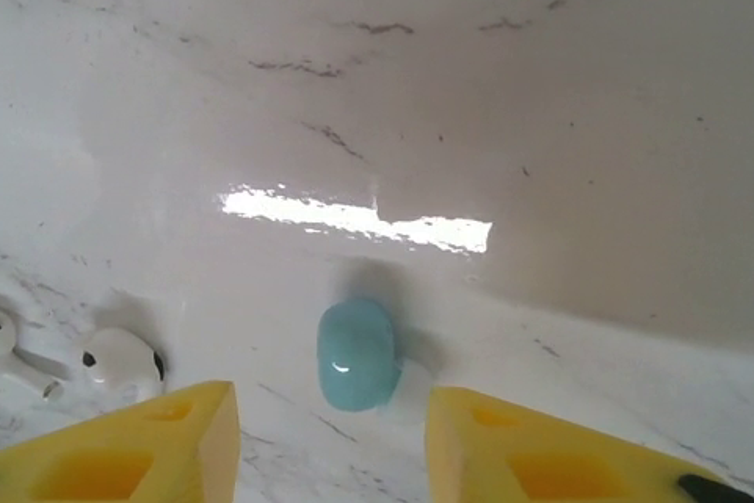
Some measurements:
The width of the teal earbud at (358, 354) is 1.5 centimetres.
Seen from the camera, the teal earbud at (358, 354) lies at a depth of 10.8 centimetres.
